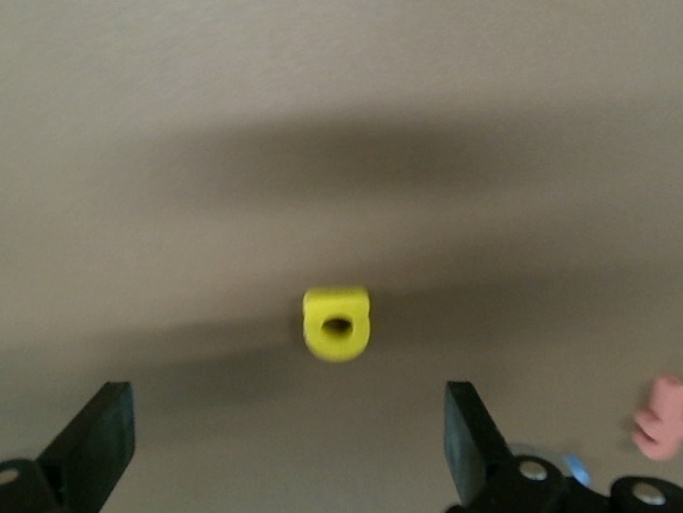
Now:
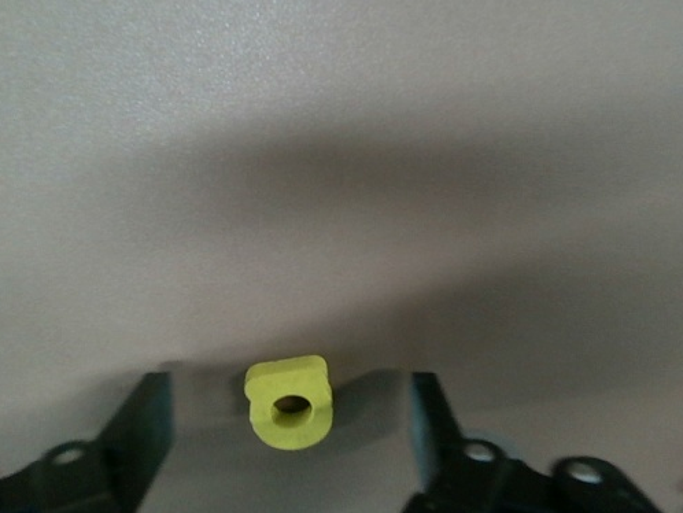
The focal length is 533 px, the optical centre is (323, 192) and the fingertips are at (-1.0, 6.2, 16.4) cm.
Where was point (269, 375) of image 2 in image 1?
[324, 299]
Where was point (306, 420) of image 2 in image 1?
[348, 337]
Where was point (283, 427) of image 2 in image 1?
[329, 341]
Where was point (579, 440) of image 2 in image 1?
[549, 382]
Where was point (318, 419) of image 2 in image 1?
[358, 336]
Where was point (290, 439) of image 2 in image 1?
[334, 352]
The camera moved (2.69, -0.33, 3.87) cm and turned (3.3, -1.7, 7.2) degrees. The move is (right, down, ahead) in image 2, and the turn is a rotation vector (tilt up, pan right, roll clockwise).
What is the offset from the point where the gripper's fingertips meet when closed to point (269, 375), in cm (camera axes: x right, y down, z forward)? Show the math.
Match in image 1: (324, 299)
Lens distortion: small
Without the rotation = (324, 299) rotated by (-3.3, 1.7, -7.2) degrees = (355, 329)
Parallax in x = 355 - 269 = 86 px
Pixels from centre = 355 - 323 = 32 px
Depth = (focal length · move right - pixels from centre · move ahead) / parallax = (533 · 2.69 - 32 · 3.87) / 86 = (1433.77 - 123.84) / 86 = 1309.93 / 86 = 15.2 cm
Right of the camera = (x - centre x) · depth / focal length = (269 - 323) · 15.2 / 533 = -1.5 cm
Down from the camera = (y - centre y) · depth / focal length = (375 - 192) · 15.2 / 533 = 5.2 cm
Offset = (right, down, depth) - fingertips = (-1.5, 5.2, 15.2) - (-1.0, 6.2, 16.4) = (-0.5, -1.0, -1.2) cm
Between the fingers? maybe
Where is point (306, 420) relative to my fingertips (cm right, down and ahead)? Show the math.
Match in image 1: (348, 337)
Lens distortion: small
Without the rotation = (348, 337) rotated by (-3.3, 1.7, -7.2) degrees = (385, 365)
Parallax in x = 385 - 306 = 79 px
Pixels from centre = 385 - 323 = 62 px
Depth = (focal length · move right - pixels from centre · move ahead) / parallax = (533 · 2.69 - 62 · 3.87) / 79 = (1433.77 - 239.94) / 79 = 1193.83 / 79 = 15.1 cm
Right of the camera = (x - centre x) · depth / focal length = (306 - 323) · 15.1 / 533 = -0.5 cm
Down from the camera = (y - centre y) · depth / focal length = (420 - 192) · 15.1 / 533 = 6.5 cm
Offset = (right, down, depth) - fingertips = (-0.5, 6.5, 15.1) - (-1.0, 6.2, 16.4) = (0.5, 0.3, -1.3) cm
Between the fingers? yes
